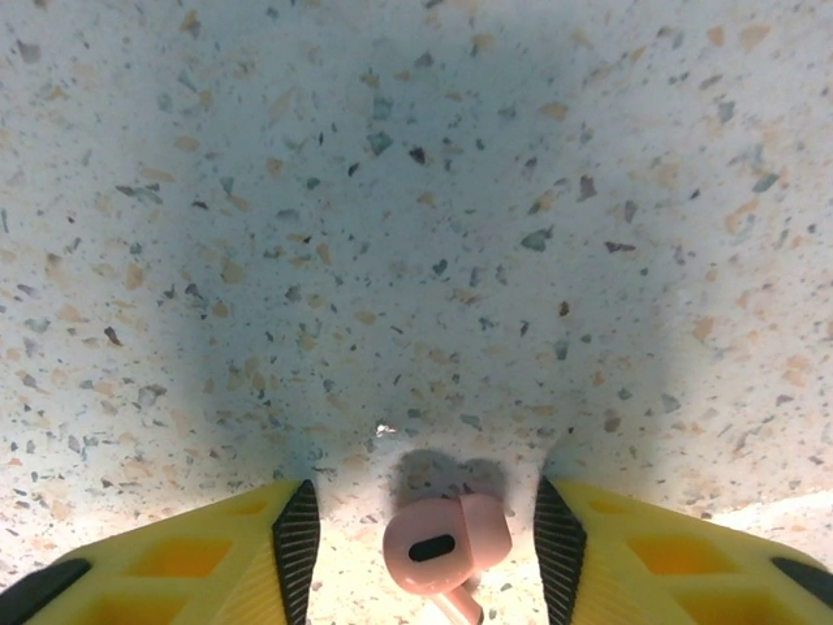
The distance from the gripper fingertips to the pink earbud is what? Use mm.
8

